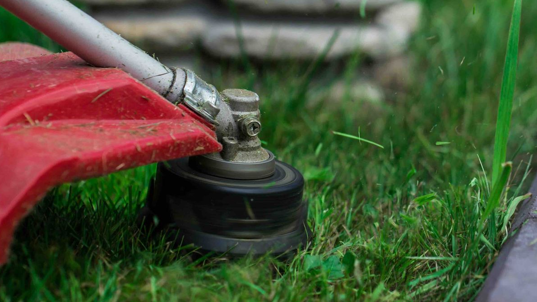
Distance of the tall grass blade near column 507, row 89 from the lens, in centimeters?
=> ~96.6 cm
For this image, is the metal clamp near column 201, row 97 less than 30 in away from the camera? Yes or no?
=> no
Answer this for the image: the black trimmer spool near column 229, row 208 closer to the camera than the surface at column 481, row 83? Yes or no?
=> yes
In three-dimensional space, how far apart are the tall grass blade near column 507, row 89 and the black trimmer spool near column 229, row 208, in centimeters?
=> ~22.1 cm
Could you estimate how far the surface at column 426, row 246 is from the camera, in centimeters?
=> ~100.8 cm
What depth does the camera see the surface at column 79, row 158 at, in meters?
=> ~0.841 m
